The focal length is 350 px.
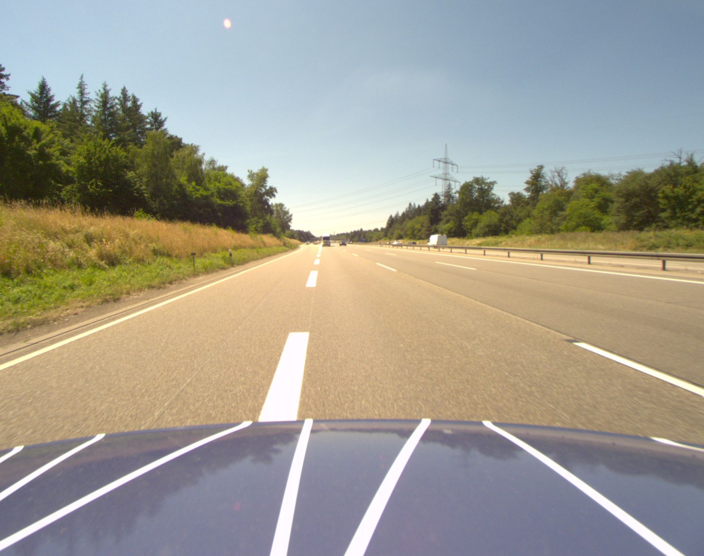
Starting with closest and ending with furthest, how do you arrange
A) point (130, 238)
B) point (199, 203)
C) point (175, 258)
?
point (130, 238) < point (175, 258) < point (199, 203)

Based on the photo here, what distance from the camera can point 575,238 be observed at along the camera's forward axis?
54.8 metres

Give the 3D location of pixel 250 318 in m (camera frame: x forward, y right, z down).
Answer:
(7.46, -2.28, 0.88)

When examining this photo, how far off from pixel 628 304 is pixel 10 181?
122 feet

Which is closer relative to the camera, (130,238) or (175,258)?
(130,238)

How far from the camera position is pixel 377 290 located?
436 inches

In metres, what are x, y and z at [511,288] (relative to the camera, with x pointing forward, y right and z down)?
(11.31, 4.69, 0.26)

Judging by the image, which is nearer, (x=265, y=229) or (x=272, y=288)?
(x=272, y=288)

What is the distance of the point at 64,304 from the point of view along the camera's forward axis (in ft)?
24.8

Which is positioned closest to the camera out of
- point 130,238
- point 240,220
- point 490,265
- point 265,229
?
point 130,238

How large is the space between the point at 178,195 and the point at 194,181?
5.09 m

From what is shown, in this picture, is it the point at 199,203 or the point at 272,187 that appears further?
the point at 272,187

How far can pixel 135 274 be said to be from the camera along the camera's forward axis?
11839mm

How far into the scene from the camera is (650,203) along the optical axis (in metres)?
63.7

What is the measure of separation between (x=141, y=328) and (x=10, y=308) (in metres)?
2.96

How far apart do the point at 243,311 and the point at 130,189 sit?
3492 cm

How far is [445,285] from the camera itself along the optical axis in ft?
40.3

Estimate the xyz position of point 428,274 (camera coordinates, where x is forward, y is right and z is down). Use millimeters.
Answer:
(15642, 3151, -224)

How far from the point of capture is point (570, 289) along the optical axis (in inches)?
440

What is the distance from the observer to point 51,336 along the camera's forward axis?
582cm

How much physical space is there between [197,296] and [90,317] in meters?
3.36

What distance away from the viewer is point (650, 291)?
10507 millimetres

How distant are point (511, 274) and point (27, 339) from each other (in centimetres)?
1541
